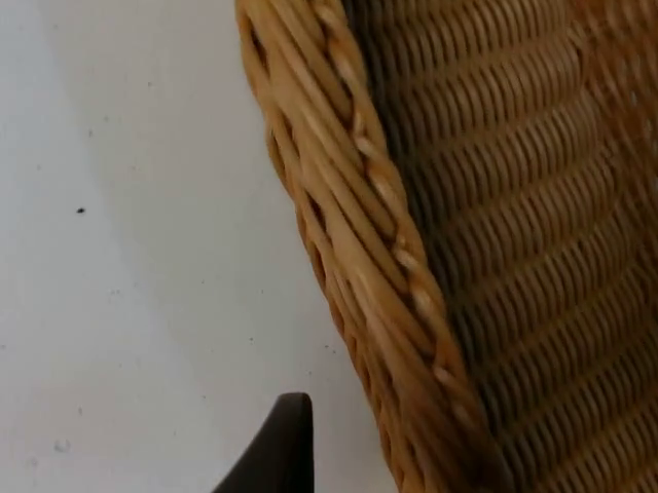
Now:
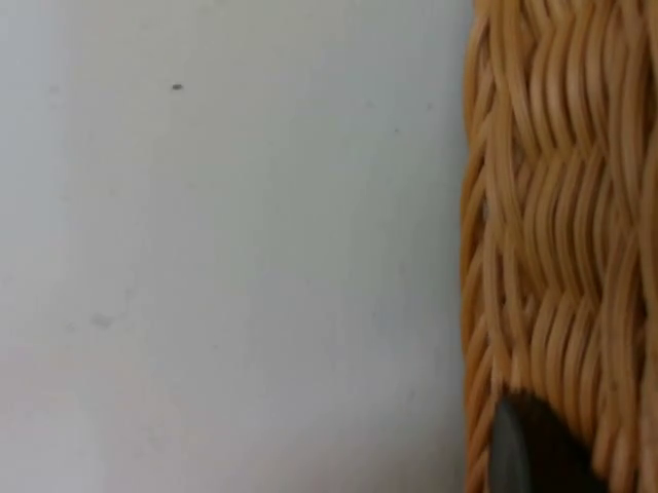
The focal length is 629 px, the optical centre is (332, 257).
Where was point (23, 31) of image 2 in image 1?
out of view
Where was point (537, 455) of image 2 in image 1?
on the gripper
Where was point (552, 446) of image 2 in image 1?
on the gripper
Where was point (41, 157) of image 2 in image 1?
out of view
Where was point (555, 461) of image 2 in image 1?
on the gripper
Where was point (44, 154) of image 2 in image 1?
out of view
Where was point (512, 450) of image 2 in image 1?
on the gripper
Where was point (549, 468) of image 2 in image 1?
on the gripper
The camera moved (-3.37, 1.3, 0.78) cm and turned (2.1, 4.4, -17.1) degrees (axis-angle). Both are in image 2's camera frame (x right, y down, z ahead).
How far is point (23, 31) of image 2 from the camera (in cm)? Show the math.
Match in image 1: out of view, so can't triangulate
Estimated depth ~ 13.8 cm
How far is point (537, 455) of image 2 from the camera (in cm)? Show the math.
Match in image 1: it moves with the camera, so can't triangulate
Estimated depth ~ 9.2 cm
